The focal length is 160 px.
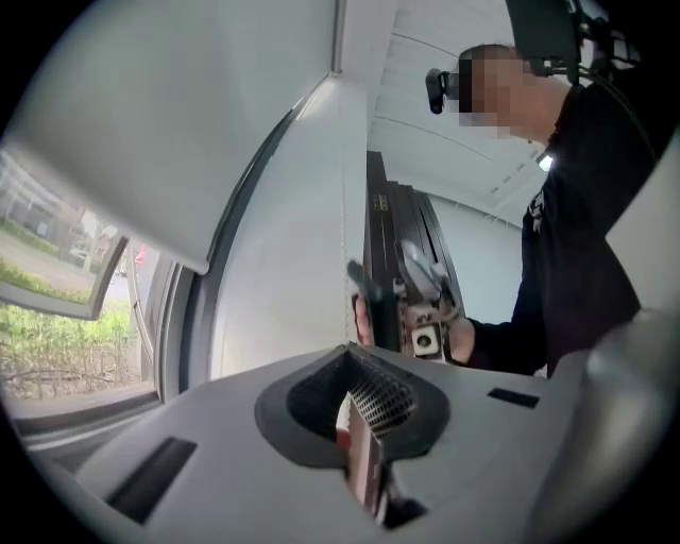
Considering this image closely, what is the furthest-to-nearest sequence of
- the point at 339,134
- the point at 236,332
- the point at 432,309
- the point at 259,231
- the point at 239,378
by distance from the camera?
the point at 339,134
the point at 259,231
the point at 236,332
the point at 432,309
the point at 239,378

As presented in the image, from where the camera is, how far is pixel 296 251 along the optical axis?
0.904ft

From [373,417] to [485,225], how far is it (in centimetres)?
262.0

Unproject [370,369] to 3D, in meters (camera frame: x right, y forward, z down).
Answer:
(0.016, 0.081, 0.055)

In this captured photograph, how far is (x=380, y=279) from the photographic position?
337 mm

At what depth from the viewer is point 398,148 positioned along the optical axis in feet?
4.324

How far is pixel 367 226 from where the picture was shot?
1.232ft

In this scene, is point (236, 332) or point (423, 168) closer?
point (236, 332)

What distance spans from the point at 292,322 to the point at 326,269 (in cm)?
10.3

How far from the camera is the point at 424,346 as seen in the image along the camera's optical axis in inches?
6.54

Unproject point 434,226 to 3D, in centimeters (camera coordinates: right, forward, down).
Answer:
(33.5, 52.1, -16.0)

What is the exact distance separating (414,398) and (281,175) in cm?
42.2

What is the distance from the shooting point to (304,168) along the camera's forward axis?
1.103ft

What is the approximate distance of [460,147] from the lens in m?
1.124

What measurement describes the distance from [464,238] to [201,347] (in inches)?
88.67

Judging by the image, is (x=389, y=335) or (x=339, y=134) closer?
(x=389, y=335)

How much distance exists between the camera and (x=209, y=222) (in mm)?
225
